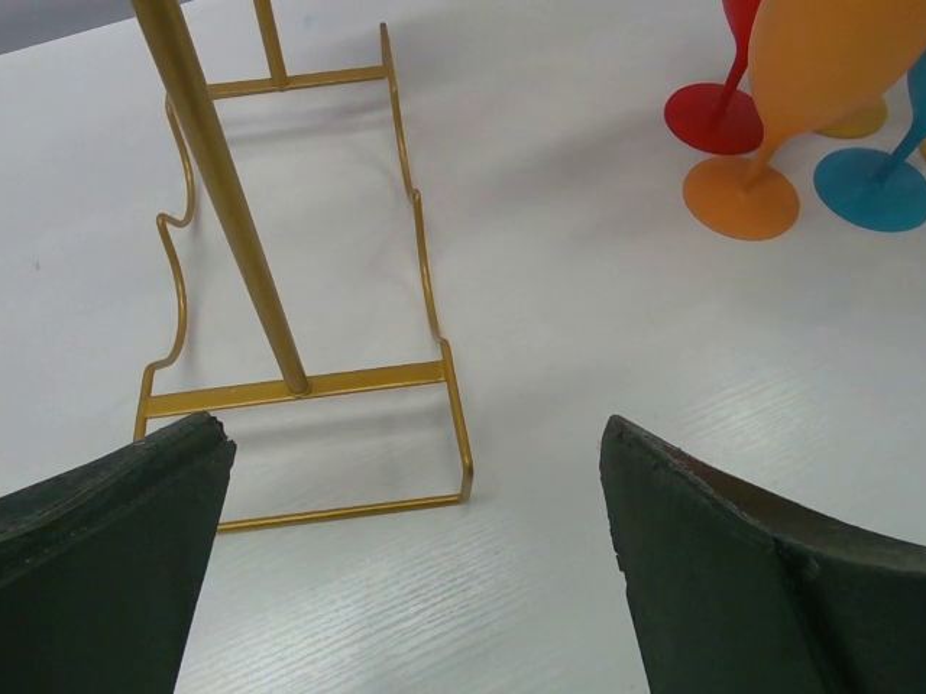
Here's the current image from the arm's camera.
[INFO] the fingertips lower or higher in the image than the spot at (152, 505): higher
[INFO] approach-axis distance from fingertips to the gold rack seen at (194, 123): 7.0 cm
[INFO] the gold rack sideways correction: left 5.9 cm
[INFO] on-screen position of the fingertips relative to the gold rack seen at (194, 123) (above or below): below
